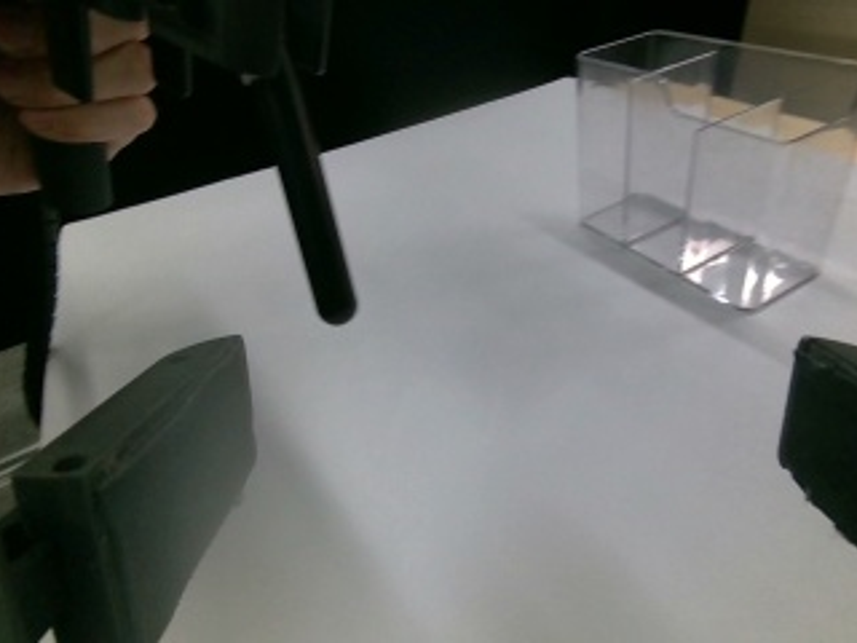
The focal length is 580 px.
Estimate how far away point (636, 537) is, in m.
0.194
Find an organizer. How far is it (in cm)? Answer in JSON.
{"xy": [729, 162], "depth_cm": 24.7}
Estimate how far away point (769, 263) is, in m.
0.263
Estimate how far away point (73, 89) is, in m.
0.164
